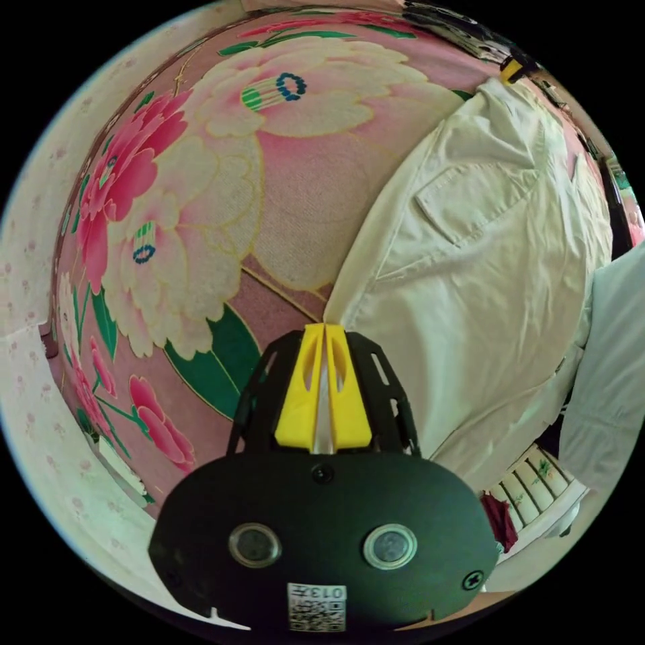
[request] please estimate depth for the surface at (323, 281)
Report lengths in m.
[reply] roughly 0.173 m
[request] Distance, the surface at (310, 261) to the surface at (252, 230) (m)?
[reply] roughly 0.071 m
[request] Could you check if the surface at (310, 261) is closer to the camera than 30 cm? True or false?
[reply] true
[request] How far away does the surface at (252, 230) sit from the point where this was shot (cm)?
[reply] roughly 17.1 cm
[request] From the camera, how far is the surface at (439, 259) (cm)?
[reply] roughly 15.9 cm
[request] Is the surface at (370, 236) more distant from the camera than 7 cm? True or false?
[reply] true
